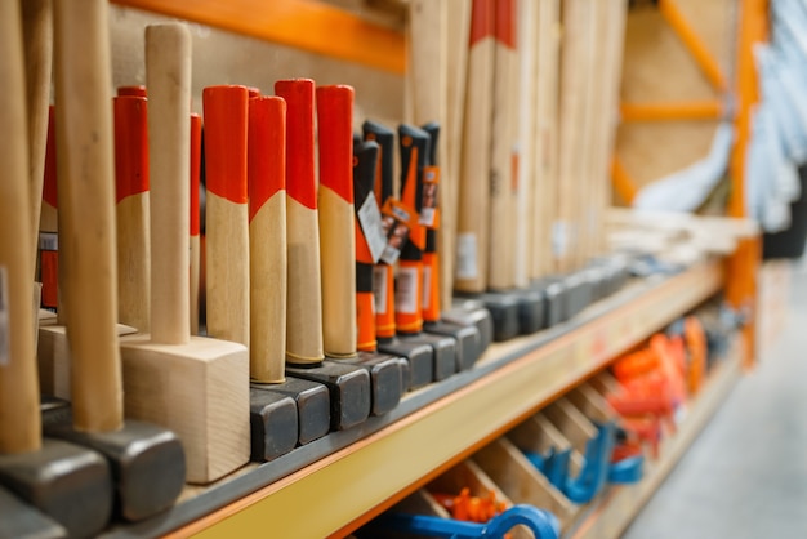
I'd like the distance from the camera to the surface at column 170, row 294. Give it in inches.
32.3 inches

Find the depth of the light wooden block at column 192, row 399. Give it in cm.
79.7 centimeters

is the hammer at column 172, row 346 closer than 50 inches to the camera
Yes

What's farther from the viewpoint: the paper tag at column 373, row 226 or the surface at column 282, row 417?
The paper tag at column 373, row 226

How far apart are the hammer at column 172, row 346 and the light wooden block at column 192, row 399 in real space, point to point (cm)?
4.5 centimeters

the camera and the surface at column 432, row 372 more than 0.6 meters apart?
Yes

